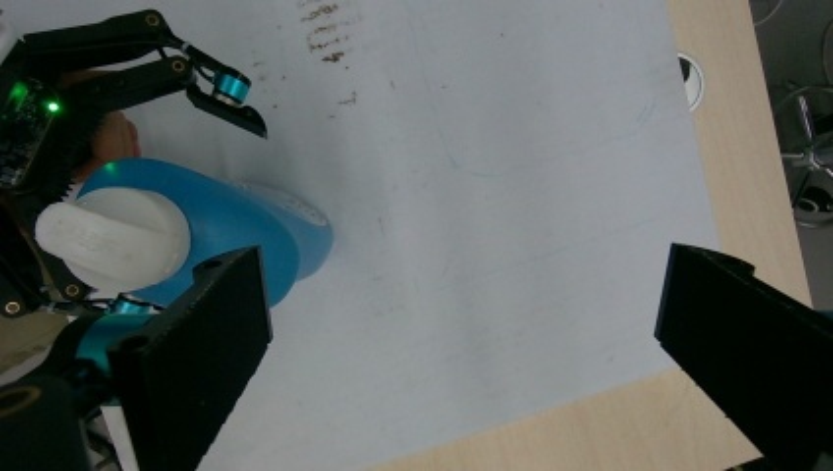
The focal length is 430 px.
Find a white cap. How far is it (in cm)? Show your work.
Pixel: (116, 232)
Edge pixels: (101, 189), (127, 292)
Size in the image = sqrt((127 - 101)^2 + (292 - 189)^2) = 106 px
Physical size ≈ 3.4 cm
Depth = focal length * physical size / size in the image = 430 * 3.4 / 106 = 13.8 cm
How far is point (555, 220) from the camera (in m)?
0.34
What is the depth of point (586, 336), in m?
0.35
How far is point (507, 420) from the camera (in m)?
0.34
